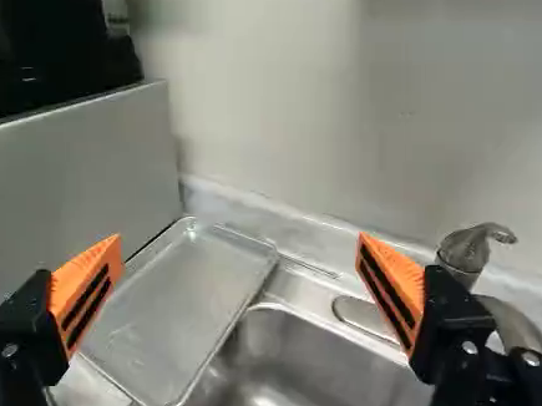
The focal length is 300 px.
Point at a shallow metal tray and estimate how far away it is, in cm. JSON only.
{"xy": [185, 289], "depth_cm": 52.3}
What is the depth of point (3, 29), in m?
0.34
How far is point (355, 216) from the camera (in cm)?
53.0
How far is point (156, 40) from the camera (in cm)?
58.1
